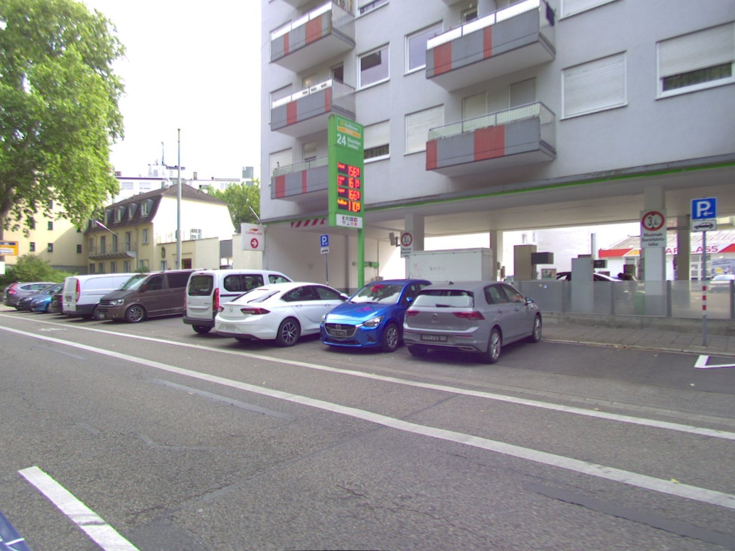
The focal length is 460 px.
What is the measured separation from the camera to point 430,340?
8440mm

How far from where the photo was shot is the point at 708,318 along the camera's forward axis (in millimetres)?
11317

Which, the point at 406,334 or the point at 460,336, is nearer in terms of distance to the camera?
the point at 460,336

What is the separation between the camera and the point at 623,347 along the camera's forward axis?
31.7ft

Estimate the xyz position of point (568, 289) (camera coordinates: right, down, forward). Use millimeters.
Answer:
(5711, 383, 13415)

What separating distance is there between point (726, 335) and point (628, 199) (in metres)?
5.66

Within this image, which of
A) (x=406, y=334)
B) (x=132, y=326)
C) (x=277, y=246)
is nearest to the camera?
(x=406, y=334)

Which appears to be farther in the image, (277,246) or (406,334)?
(277,246)

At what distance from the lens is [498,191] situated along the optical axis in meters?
14.0

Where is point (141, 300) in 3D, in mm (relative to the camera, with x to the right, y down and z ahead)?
(-8635, 937, 17048)

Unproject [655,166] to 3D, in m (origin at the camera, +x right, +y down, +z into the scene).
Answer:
(6.90, -2.55, 11.44)

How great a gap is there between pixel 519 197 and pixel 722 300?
562 centimetres

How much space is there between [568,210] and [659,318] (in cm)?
621

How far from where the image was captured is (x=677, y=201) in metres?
15.7

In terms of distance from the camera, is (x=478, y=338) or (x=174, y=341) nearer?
(x=478, y=338)

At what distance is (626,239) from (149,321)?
52232 millimetres

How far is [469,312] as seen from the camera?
815 centimetres

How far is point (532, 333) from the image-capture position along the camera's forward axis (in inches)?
406

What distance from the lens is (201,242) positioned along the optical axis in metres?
42.0

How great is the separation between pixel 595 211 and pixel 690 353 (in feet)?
32.3

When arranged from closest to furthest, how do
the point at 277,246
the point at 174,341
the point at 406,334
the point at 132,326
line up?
the point at 406,334 → the point at 174,341 → the point at 132,326 → the point at 277,246

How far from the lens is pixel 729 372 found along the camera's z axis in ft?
24.3

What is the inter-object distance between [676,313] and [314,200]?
13.0 metres
